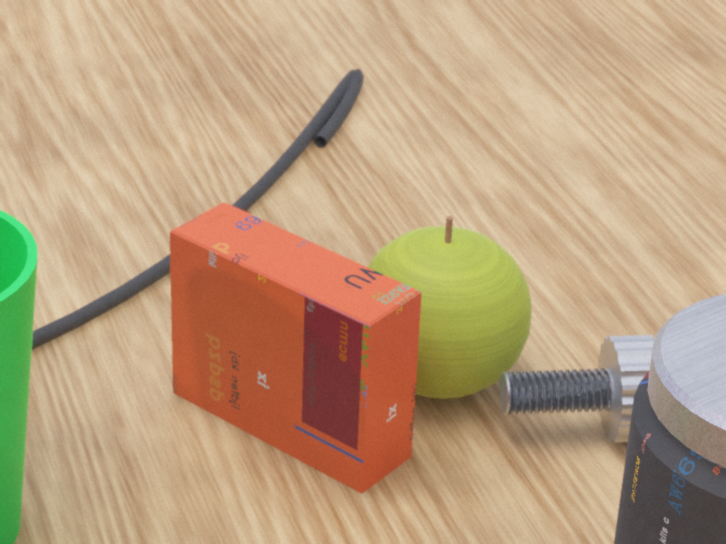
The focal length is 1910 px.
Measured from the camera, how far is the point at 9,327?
57.1 centimetres

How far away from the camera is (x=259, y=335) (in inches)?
25.90

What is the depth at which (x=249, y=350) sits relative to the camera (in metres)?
0.665

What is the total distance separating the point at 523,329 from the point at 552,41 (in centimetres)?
32.4

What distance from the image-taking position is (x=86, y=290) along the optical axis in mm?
762

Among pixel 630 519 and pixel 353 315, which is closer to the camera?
pixel 630 519

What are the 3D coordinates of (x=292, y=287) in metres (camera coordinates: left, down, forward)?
(0.023, 0.005, 0.638)

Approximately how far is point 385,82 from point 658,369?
17.76 inches

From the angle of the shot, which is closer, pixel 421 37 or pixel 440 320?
pixel 440 320

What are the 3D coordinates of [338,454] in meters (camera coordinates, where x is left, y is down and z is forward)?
(0.008, 0.063, 0.657)

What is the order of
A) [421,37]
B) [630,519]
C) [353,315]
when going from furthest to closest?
[421,37] → [353,315] → [630,519]

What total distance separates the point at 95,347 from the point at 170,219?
0.327ft

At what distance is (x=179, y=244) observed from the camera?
666mm

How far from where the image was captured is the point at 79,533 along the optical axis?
2.084ft

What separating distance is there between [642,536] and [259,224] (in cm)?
21.2

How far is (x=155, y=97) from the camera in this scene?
0.908 metres

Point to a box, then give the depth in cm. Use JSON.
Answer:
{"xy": [294, 344], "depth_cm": 64.8}

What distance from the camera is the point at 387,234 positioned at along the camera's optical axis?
808mm
